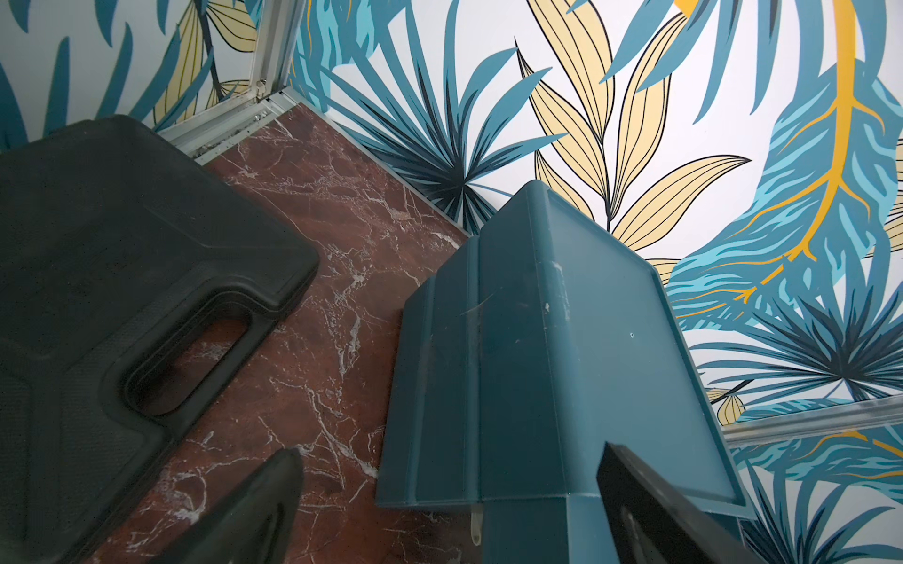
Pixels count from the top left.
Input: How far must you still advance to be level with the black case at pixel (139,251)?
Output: approximately 14 cm
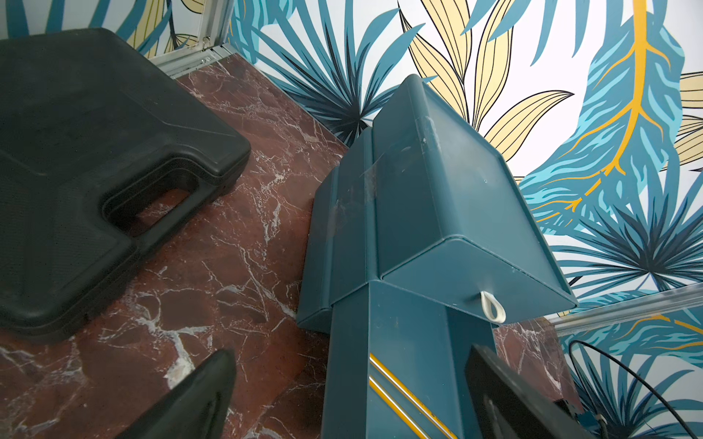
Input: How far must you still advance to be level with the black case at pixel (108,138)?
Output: approximately 15 cm
